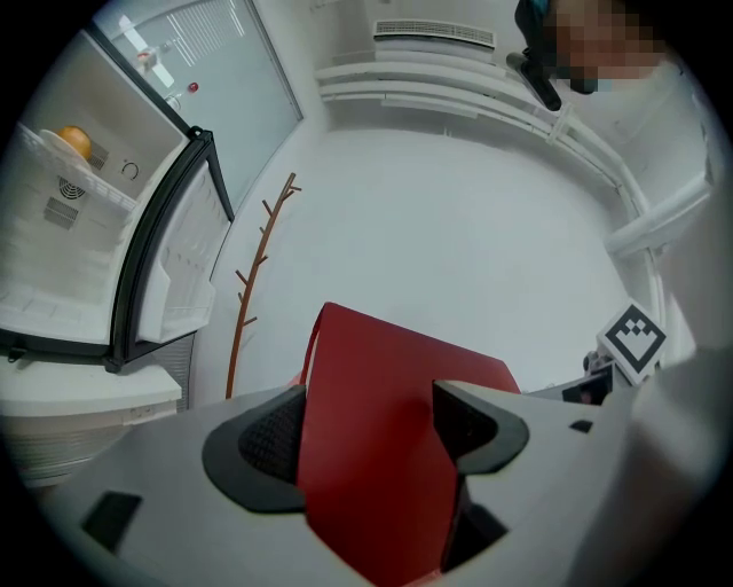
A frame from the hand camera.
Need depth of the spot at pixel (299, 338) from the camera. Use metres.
0.878
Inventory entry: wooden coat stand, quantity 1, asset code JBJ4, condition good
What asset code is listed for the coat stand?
JBJ4
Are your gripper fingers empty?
No, they aren't
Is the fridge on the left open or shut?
Open
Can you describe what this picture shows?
Your gripper is holding a dark red, flat-sided object in a white room, with an open fridge containing an orange round item and a wooden coat stand to the left.
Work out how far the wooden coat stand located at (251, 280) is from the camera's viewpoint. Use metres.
0.770
